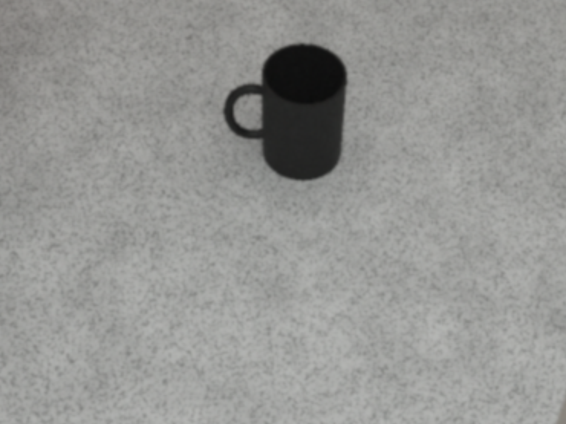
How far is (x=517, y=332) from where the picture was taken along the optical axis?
1.024 metres

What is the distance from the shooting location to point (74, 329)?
3.356 feet

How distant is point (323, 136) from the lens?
3.544ft

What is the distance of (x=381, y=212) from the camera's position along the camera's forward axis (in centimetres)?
110.5

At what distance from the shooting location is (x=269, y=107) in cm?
106.5

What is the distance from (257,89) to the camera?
1072 millimetres
